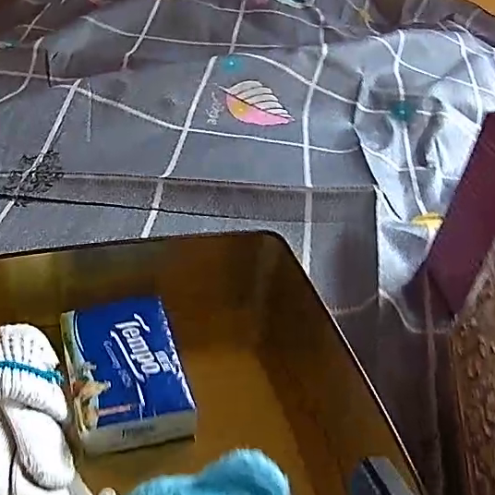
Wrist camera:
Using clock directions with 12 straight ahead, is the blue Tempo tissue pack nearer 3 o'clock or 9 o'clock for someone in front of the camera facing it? 3 o'clock
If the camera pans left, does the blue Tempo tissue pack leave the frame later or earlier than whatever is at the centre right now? later
